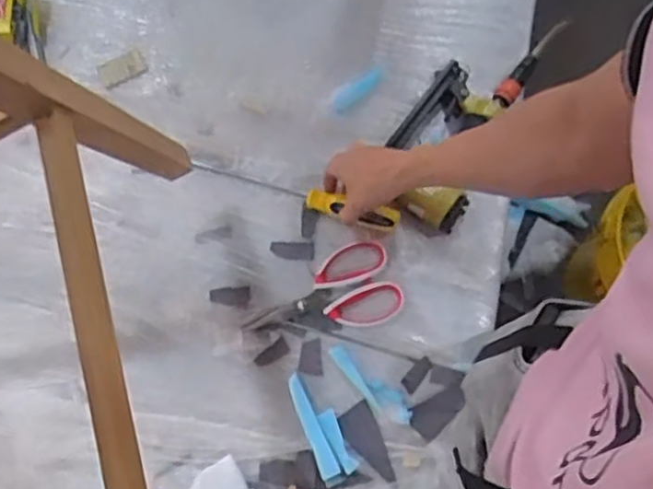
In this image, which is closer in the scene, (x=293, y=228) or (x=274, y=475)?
(x=274, y=475)

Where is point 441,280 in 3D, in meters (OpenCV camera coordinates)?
(0.138, 0.043, 0.862)

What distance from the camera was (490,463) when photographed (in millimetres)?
594

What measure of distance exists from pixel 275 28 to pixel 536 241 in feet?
2.571

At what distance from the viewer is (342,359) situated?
2.744 feet

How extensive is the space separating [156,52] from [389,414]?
549 mm

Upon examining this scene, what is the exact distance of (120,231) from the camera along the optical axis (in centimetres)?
87.8

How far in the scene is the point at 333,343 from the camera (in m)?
0.839

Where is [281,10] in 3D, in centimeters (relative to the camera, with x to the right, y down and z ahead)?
(-6.1, -31.5, 96.5)

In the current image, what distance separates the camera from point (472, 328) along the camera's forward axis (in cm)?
85.3

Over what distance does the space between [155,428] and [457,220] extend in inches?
16.99

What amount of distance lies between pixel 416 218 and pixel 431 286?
0.084 metres

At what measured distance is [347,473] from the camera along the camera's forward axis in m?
0.792

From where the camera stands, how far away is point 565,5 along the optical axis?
1.905 metres

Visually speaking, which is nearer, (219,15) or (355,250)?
(355,250)

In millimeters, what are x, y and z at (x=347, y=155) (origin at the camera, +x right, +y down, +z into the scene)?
(24, -101, 810)

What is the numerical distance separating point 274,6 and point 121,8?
20.4cm

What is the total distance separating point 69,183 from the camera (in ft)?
1.894

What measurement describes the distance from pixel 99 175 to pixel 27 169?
0.292 feet

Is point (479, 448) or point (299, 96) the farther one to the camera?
point (299, 96)

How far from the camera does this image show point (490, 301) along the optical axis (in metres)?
0.865
